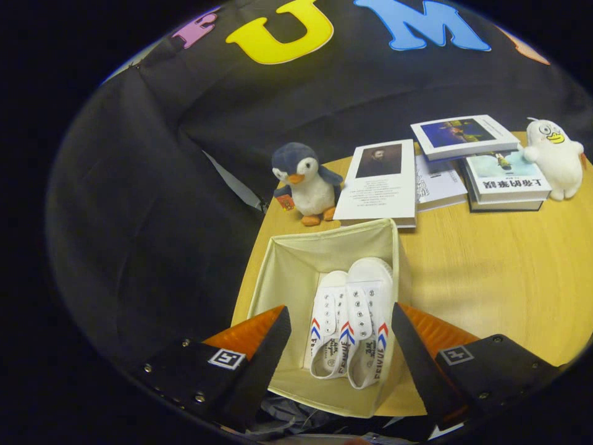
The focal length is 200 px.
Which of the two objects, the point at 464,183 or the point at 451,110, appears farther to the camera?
the point at 451,110

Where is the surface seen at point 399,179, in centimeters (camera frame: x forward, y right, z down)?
(37.4, 21.1, -10.6)

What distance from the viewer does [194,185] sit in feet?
2.84

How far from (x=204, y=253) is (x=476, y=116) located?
116.4 centimetres

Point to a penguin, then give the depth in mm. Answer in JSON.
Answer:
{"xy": [305, 182], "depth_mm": 452}

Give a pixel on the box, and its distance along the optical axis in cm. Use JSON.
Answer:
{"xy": [285, 272], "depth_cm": 33.9}

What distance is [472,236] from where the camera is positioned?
0.881ft

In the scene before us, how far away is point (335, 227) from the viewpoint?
500 mm

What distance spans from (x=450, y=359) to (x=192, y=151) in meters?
1.10

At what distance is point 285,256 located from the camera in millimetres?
348

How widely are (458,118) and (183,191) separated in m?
1.06

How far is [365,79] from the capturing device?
0.44 m

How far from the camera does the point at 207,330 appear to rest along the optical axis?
2.487 ft

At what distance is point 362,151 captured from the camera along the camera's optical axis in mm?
517

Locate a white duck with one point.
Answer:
(552, 155)

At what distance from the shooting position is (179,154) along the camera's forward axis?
0.80 m

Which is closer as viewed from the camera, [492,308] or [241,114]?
[492,308]

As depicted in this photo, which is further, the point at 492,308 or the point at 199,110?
the point at 199,110

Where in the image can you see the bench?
(513, 272)

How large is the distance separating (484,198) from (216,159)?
3.512 ft

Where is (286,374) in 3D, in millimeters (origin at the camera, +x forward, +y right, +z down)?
(270, -40, 313)
